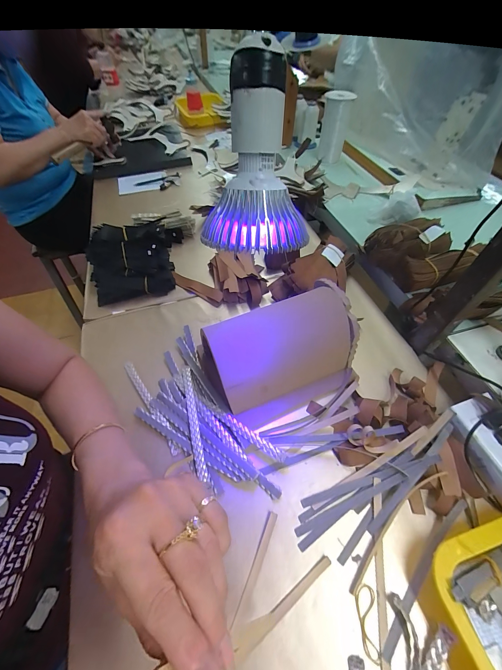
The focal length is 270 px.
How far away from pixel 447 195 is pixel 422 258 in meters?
0.292

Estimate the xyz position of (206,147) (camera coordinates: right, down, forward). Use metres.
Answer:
(-0.134, -0.564, 0.822)

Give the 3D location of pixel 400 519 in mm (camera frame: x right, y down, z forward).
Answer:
(174, 214, 318)

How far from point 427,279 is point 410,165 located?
434 millimetres

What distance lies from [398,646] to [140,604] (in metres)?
0.288

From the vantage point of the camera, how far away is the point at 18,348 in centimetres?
26.6

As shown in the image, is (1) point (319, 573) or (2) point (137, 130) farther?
(2) point (137, 130)

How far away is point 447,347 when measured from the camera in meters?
0.422

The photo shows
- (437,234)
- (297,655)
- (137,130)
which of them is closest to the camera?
(297,655)

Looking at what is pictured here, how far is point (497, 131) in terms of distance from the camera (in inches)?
24.82

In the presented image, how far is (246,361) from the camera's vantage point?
0.359 m

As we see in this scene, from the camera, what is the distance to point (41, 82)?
86.9 centimetres

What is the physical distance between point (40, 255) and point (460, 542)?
4.066 feet

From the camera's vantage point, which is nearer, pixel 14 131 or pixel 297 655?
pixel 297 655

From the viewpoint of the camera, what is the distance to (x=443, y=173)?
666mm

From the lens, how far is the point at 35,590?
0.868ft

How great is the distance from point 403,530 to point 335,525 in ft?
0.259

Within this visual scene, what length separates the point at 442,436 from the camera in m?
0.343

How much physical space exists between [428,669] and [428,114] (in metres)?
1.035

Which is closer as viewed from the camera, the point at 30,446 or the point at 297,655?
the point at 30,446

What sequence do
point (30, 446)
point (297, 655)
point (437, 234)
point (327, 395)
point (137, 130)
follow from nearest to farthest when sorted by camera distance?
1. point (30, 446)
2. point (297, 655)
3. point (327, 395)
4. point (437, 234)
5. point (137, 130)

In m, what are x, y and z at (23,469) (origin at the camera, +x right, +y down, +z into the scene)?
(-0.169, 0.099, 0.202)

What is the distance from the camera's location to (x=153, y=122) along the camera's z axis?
1.016m
